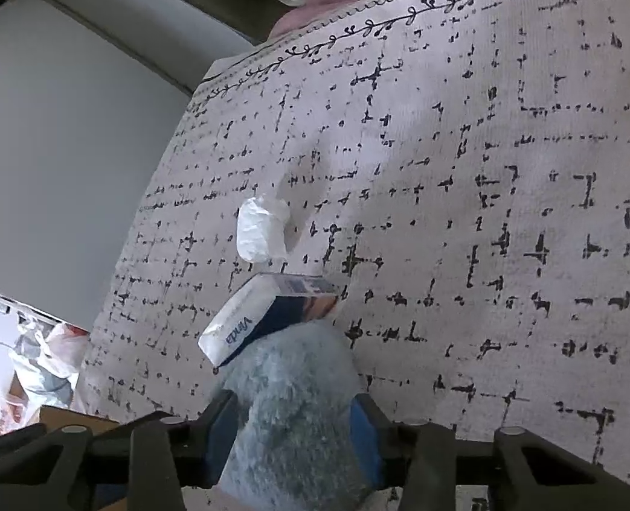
closer: the point at (479, 359) or the point at (342, 165) = the point at (479, 359)
nearest pick (the point at (286, 179), the point at (240, 93)) = the point at (286, 179)
front-most of the point at (513, 245), the blue plush toy located at (295, 427) = the blue plush toy located at (295, 427)
tissue pack position in the image = (261, 318)
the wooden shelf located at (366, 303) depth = not in this picture
bed in view = true
